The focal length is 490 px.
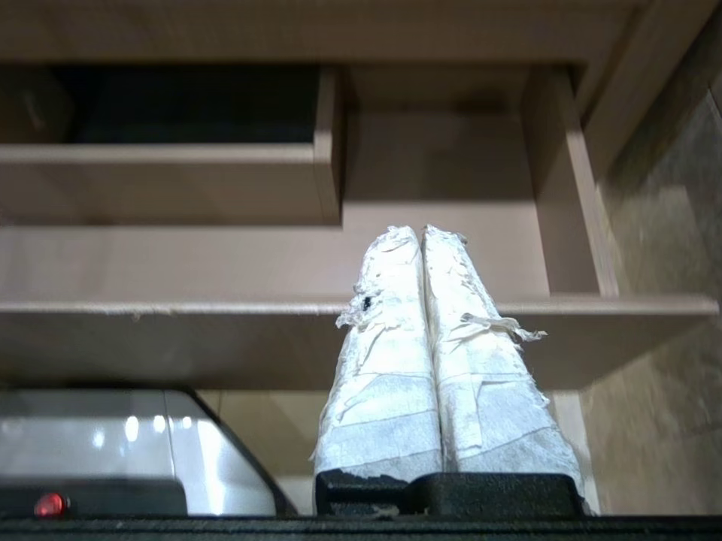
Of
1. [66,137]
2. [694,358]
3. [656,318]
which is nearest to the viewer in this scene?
[656,318]

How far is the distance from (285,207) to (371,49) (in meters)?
0.209

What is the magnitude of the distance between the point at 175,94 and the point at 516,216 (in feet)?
1.906

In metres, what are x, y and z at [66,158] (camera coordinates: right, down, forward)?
(-0.319, -0.121, 0.533)

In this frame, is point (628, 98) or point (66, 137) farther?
point (66, 137)

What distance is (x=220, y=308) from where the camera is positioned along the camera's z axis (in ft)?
1.133

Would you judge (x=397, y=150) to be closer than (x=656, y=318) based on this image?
No

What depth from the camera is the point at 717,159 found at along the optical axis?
46.0 centimetres

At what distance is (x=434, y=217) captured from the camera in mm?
637

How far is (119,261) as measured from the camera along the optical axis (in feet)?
2.017

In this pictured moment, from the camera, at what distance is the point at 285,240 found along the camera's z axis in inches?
24.54

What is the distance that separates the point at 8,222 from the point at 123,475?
0.373 metres

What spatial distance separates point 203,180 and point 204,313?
258 mm

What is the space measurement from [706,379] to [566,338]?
21.5 cm

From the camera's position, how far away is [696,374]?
498 mm

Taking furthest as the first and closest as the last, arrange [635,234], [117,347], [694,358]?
[635,234], [694,358], [117,347]

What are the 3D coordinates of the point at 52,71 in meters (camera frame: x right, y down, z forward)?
(-0.440, -0.284, 0.699)

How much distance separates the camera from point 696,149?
1.609 ft

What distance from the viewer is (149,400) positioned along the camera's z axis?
549mm

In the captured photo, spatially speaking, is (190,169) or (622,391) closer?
(190,169)

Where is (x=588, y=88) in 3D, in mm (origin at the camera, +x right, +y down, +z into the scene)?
(262, -211, 549)

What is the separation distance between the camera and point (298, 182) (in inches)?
22.07

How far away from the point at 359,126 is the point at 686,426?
560 mm
